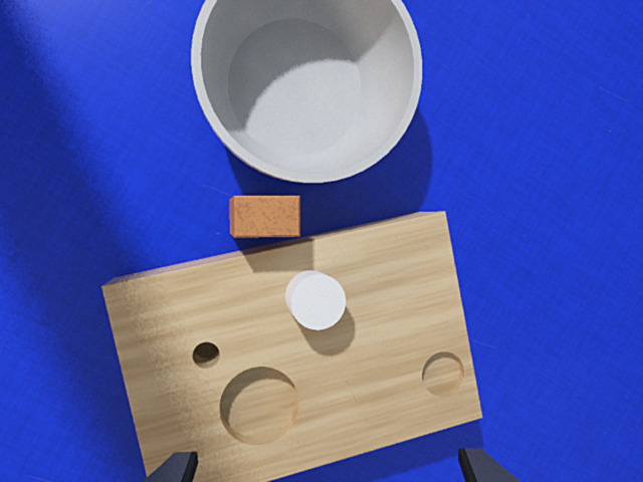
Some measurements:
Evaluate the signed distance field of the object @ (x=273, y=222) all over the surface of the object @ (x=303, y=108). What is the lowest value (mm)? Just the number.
7
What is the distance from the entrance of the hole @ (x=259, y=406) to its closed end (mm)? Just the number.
10
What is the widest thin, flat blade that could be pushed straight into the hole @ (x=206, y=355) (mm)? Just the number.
12
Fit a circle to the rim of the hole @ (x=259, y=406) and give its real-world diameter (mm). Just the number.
37
